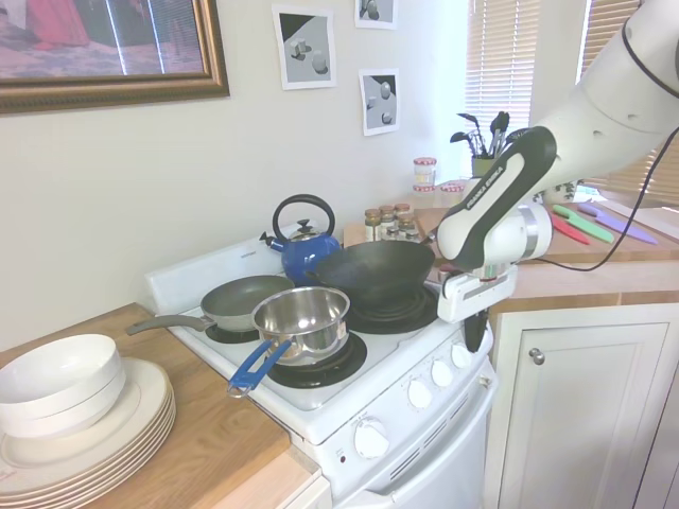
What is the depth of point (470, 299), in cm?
75.8
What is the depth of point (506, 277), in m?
0.817
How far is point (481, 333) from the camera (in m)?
0.822
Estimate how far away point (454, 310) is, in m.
0.737
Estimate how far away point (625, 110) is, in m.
0.419
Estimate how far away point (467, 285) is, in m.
0.741
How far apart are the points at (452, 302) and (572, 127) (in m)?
0.353
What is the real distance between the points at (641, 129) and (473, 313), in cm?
43.6
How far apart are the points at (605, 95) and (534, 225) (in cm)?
23.1
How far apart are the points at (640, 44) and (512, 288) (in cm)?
52.3
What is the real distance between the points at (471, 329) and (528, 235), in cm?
25.6
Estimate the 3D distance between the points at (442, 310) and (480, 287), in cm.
8.7
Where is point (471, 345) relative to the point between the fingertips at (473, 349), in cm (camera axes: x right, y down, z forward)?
-0.8, -1.1, -1.2
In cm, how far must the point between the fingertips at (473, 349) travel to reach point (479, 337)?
3.4
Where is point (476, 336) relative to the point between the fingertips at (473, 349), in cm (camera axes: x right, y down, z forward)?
-0.2, -3.1, -2.5
